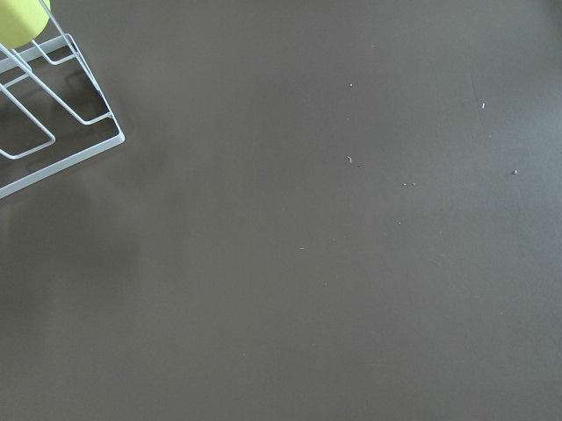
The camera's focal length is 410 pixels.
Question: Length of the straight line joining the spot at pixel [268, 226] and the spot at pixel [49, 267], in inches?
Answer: 7.9 inches

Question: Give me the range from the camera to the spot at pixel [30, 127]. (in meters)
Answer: 0.398 meters

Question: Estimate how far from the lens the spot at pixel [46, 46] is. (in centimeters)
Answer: 41.5 centimeters

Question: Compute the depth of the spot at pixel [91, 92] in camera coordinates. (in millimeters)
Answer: 412 millimeters

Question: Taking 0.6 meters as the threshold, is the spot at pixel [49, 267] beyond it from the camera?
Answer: nope

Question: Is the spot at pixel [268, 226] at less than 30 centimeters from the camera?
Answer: nope

